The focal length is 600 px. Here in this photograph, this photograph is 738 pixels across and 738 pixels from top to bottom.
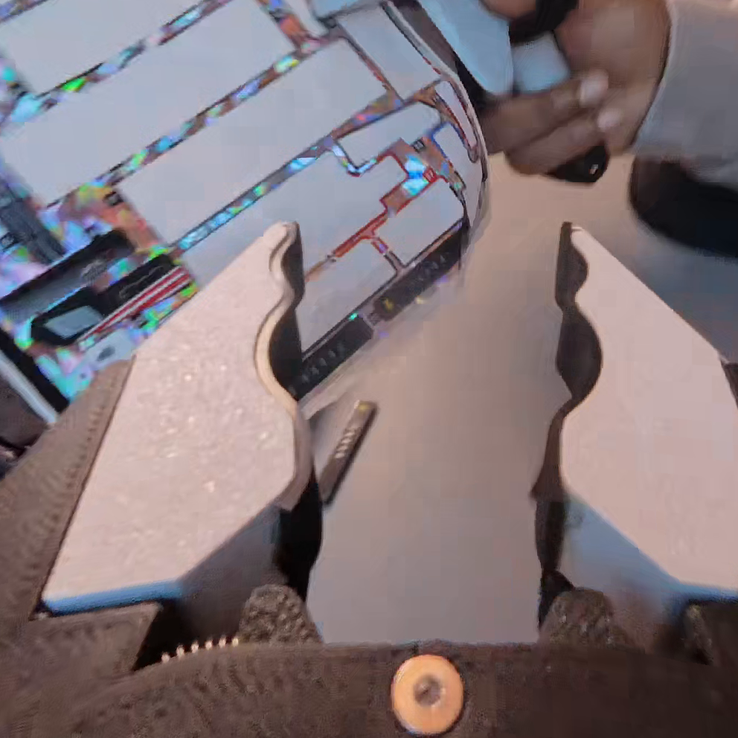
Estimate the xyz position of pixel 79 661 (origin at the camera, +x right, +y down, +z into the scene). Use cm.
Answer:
(-2.6, 2.6, 6.3)

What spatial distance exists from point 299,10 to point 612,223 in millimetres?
227

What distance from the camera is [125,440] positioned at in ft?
0.275

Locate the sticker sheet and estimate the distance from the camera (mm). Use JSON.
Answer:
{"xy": [143, 34], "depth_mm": 162}

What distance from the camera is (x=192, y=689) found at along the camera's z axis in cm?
5.7

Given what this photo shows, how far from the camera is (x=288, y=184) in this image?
175mm

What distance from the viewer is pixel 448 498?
239 millimetres

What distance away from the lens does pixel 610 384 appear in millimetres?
85

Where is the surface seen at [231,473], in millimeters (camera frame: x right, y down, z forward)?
(-16, 12, 79)

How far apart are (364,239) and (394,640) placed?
131 millimetres

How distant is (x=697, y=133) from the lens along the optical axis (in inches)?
10.00

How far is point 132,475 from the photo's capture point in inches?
3.13

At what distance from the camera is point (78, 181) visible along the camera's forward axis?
0.161 meters
